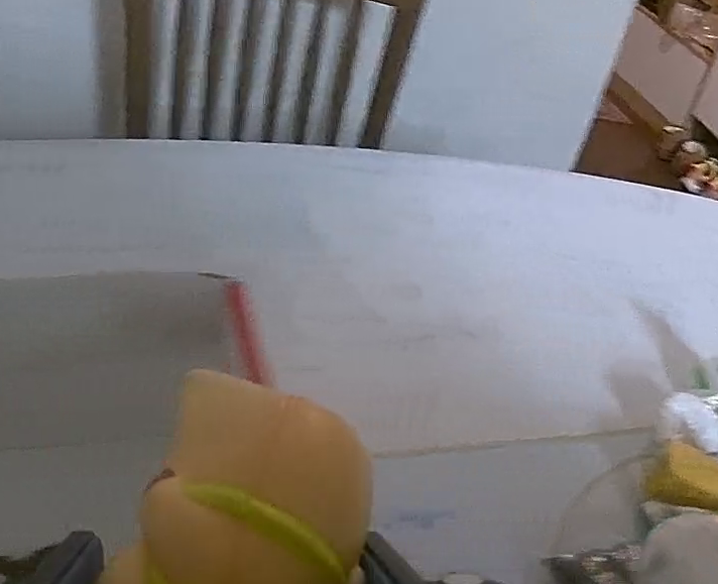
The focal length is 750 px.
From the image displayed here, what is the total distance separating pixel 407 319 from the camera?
0.472 m

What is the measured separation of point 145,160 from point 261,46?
0.609 m

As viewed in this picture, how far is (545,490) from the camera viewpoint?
387mm

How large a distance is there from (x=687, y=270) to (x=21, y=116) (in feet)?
3.134

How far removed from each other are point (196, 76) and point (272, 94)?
11.7cm

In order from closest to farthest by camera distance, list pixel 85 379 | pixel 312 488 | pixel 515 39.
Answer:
pixel 312 488 < pixel 85 379 < pixel 515 39

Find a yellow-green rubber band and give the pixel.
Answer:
(280, 526)

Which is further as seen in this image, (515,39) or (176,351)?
(515,39)

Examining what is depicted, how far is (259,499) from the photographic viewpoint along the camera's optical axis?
10.7 centimetres

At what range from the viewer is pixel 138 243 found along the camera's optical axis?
17.99 inches

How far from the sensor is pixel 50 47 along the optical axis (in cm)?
100.8

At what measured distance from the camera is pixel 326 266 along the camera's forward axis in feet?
1.629

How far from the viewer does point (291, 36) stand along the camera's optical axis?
107.6 centimetres

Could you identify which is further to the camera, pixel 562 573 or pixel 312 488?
pixel 562 573

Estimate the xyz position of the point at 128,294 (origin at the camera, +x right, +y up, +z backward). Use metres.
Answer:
(-0.090, 0.000, -0.282)

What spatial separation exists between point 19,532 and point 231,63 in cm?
92.2

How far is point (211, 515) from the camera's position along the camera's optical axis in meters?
0.104

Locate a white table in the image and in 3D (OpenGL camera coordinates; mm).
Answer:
(449, 250), at (65, 30, -535)

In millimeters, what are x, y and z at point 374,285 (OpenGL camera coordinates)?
(10, 4, -490)
